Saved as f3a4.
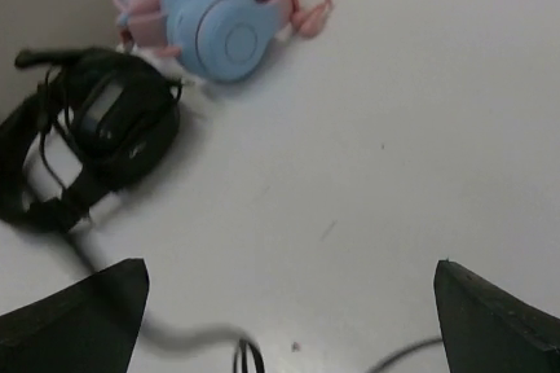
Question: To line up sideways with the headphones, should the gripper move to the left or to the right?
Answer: left

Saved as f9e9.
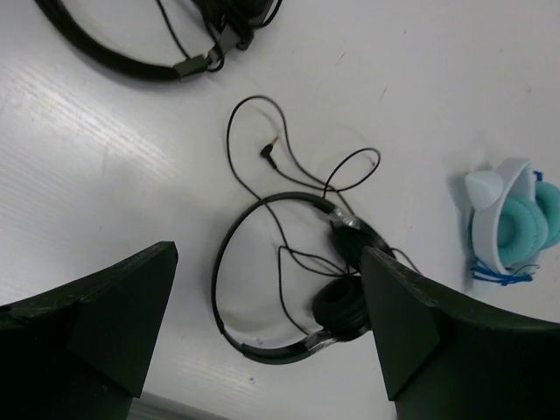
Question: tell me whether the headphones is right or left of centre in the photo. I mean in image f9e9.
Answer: right

